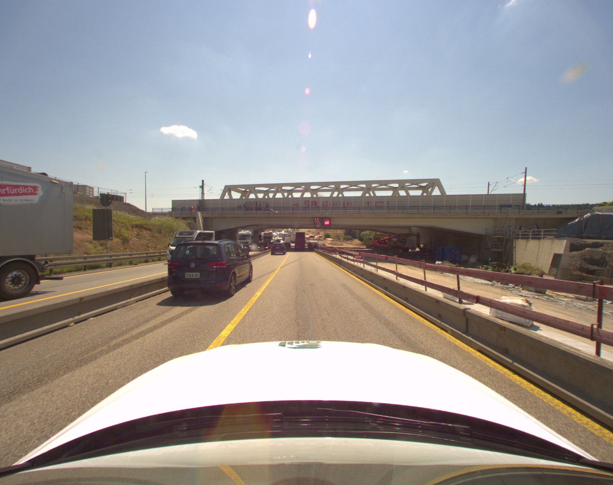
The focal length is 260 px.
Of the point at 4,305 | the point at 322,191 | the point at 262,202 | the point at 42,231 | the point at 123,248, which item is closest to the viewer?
the point at 4,305

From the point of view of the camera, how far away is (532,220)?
40014mm

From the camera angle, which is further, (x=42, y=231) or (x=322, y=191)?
(x=322, y=191)

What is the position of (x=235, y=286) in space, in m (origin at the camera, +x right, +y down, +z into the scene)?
(-2.43, 1.46, 8.70)

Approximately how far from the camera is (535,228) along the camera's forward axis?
3998 cm

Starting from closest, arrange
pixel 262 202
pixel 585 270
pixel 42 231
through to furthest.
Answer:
pixel 42 231 < pixel 585 270 < pixel 262 202

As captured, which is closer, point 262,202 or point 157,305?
point 157,305

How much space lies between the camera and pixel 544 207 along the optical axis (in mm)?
38917

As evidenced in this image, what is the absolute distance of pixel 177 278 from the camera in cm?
600

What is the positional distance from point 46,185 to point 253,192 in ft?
184

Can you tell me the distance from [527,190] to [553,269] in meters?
28.2

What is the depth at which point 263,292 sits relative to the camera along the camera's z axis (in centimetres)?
803

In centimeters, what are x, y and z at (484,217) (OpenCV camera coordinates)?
(2737, -375, 4128)

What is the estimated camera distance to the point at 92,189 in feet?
154

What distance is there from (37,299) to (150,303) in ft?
12.1

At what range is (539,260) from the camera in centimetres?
3166

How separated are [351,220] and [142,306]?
4165 centimetres

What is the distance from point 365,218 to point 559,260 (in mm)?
24138

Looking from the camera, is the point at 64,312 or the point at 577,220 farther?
the point at 577,220

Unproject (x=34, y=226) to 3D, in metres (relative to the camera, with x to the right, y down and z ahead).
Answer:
(-8.20, -0.48, 7.47)

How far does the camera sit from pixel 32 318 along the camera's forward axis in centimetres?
413

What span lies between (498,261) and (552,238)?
752 cm

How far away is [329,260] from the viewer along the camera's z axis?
22150 millimetres
